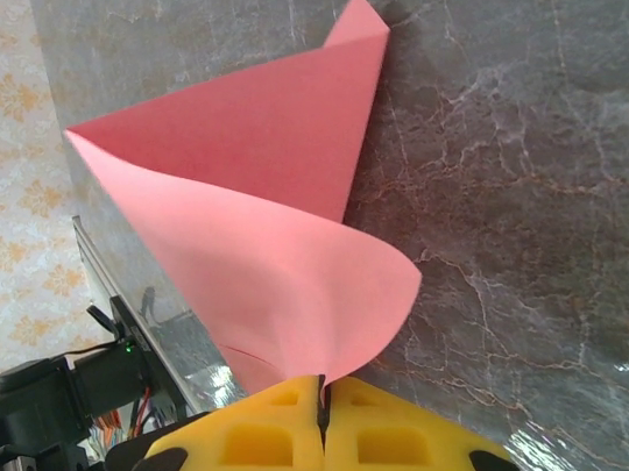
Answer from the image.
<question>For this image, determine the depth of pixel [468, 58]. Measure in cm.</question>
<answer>That's 10 cm.</answer>
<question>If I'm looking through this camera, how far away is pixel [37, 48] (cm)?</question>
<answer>About 58 cm from the camera.</answer>
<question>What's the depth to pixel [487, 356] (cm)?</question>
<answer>Approximately 12 cm.</answer>
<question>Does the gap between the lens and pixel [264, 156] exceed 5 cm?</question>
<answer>Yes.</answer>
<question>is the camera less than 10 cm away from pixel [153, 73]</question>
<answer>No.</answer>
